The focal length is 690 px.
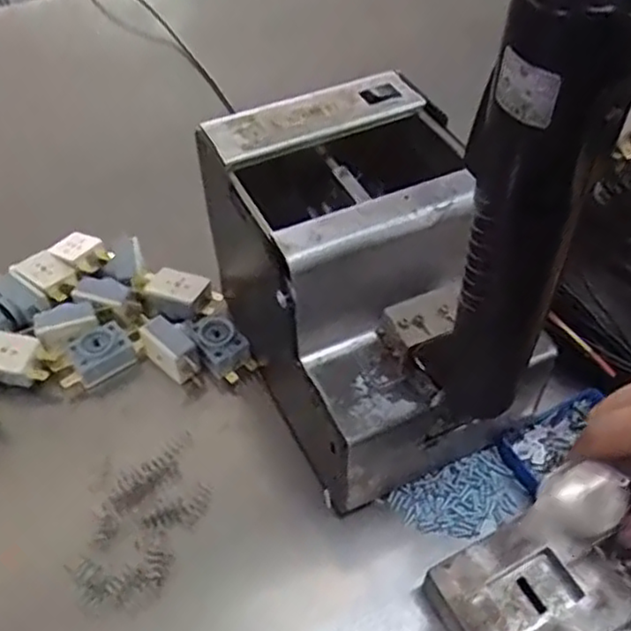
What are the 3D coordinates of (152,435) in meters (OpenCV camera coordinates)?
(-0.097, 0.071, 0.410)

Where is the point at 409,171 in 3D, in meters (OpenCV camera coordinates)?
(0.055, -0.085, 0.407)

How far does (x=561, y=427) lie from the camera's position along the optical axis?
0.40 m

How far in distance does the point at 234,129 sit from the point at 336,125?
0.182 feet

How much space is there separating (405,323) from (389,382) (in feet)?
0.10

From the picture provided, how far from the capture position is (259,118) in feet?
1.24

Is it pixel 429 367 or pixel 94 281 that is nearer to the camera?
pixel 429 367

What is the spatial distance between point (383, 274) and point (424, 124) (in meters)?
0.10

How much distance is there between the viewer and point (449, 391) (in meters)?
0.33

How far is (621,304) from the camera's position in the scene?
48.1 cm

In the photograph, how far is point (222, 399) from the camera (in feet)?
1.43

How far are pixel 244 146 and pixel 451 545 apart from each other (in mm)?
237

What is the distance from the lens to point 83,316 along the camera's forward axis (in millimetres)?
449

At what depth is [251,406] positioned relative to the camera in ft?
1.41

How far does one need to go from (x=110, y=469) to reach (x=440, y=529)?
0.19m

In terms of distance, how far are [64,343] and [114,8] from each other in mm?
452

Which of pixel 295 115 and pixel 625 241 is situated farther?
pixel 625 241

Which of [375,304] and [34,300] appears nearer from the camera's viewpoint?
[375,304]

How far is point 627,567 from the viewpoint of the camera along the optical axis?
13.96 inches

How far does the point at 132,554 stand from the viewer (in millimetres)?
367

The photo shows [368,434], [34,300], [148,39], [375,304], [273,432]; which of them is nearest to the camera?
[368,434]

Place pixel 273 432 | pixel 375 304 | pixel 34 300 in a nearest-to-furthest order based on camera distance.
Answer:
pixel 375 304, pixel 273 432, pixel 34 300

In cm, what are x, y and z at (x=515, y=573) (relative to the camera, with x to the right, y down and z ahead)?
(9.7, 12.5, 33.5)
